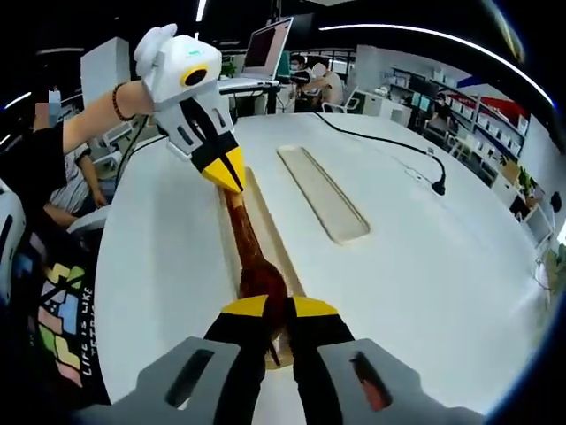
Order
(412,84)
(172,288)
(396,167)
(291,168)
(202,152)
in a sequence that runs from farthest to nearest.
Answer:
1. (412,84)
2. (396,167)
3. (291,168)
4. (202,152)
5. (172,288)

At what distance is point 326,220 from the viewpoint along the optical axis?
0.22 m

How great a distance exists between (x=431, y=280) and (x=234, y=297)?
21.5cm

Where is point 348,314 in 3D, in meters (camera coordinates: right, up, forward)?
(0.059, -0.089, 0.135)

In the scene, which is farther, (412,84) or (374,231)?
(412,84)

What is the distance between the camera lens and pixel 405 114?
8.798 feet

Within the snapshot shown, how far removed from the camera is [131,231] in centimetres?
18.2

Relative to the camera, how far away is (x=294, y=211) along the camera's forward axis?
0.747 ft

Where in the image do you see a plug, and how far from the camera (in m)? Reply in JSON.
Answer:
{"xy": [439, 187], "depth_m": 0.287}

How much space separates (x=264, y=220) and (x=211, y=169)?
8.2 cm

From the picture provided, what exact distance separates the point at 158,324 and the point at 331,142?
453 millimetres

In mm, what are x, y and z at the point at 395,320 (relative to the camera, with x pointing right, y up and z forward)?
(106, -101, 126)

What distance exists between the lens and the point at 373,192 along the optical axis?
0.27m

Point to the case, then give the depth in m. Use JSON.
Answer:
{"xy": [276, 235], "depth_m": 0.192}

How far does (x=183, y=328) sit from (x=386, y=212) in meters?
0.28

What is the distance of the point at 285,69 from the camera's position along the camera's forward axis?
135.2 centimetres

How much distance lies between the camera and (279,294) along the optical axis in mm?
125

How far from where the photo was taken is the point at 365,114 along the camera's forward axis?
2681mm

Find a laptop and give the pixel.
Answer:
[268, 45]

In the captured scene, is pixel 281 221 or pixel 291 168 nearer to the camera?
pixel 281 221
